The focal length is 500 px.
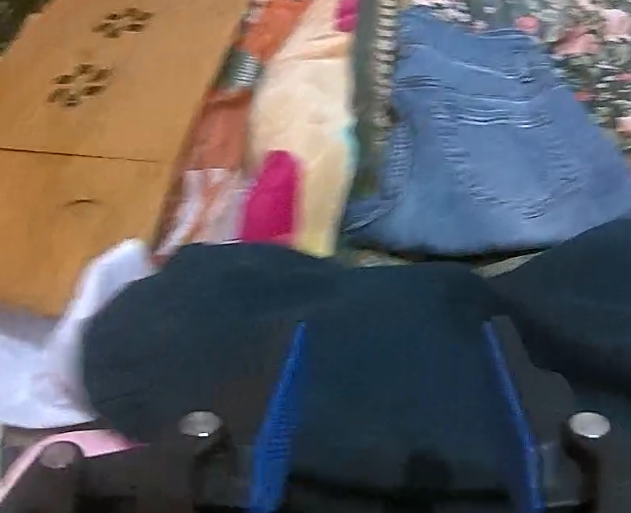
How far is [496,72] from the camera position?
467mm

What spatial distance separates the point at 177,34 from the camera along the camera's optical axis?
21.84 inches

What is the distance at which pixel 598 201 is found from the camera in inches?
13.61

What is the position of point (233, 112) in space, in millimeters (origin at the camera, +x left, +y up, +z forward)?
(97, 162, 545)

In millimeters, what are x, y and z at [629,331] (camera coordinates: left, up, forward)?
(-164, -44, 222)

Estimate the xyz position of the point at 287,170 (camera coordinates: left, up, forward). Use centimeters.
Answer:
(2.2, 6.5, 37.1)

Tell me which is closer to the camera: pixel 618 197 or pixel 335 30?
pixel 618 197

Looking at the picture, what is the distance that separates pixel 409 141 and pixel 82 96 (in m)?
0.362

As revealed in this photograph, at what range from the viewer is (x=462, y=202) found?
37.3 centimetres

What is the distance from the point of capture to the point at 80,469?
0.072 m

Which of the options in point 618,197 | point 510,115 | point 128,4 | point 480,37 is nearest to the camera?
point 618,197

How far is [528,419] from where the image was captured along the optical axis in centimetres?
7.5

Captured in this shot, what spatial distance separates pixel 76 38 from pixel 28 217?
0.954 ft

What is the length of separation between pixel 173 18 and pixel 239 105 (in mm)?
166

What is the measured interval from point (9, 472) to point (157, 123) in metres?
0.365

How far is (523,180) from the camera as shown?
38.1 cm

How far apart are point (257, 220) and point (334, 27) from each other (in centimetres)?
31.5

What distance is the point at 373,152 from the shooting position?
16.18 inches

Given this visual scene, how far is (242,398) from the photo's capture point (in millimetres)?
89

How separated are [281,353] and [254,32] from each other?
0.700 m

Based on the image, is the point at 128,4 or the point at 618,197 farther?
the point at 128,4

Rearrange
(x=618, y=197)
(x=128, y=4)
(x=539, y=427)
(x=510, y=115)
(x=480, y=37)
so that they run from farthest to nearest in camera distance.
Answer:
(x=128, y=4), (x=480, y=37), (x=510, y=115), (x=618, y=197), (x=539, y=427)

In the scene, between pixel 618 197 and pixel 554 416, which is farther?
pixel 618 197
